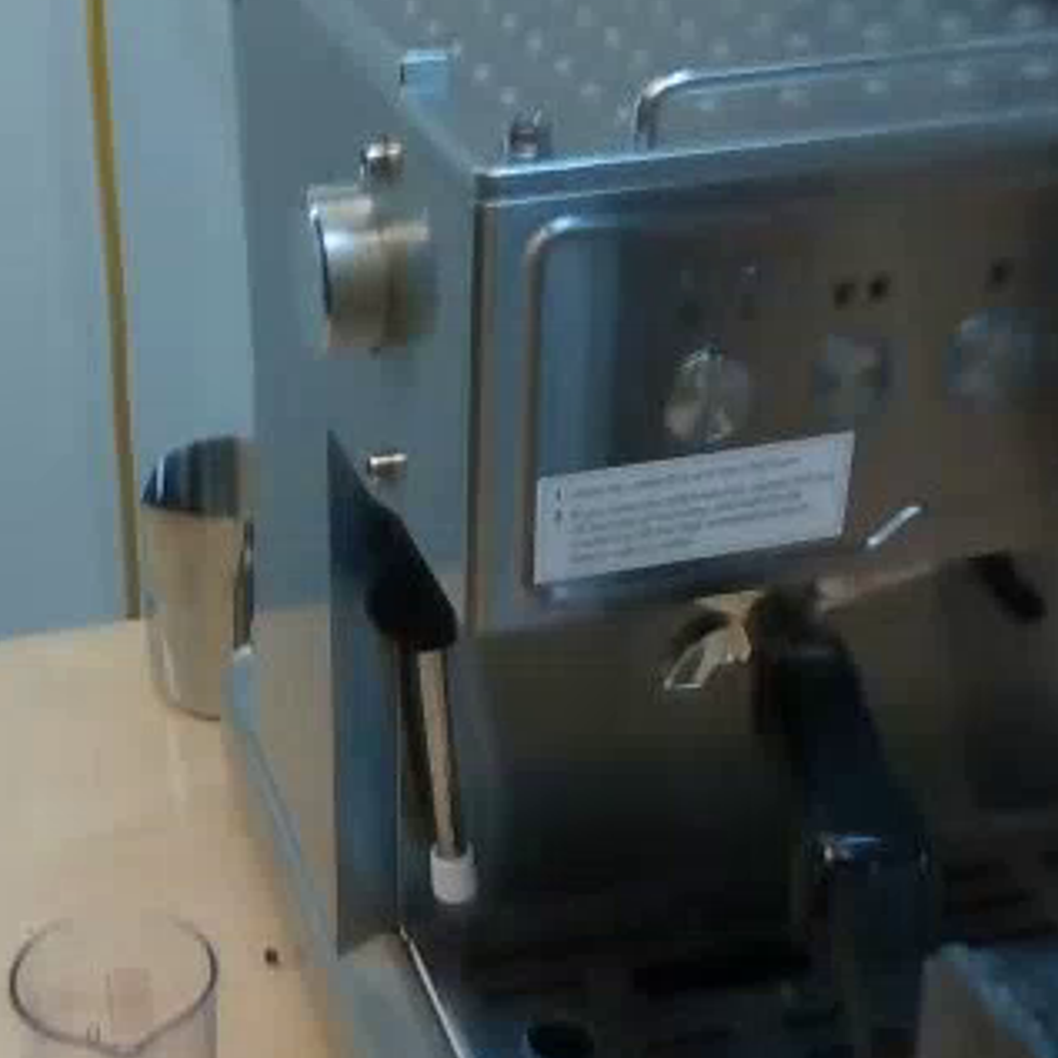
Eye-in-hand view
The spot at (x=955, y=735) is 0.09 m above the work surface.
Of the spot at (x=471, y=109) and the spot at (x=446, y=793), the spot at (x=471, y=109) is higher.
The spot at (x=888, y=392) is 0.27 m above the work surface.
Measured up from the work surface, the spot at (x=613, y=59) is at 0.32 m.
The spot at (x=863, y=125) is 0.32 m above the work surface.
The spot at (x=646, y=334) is 0.29 m above the work surface.
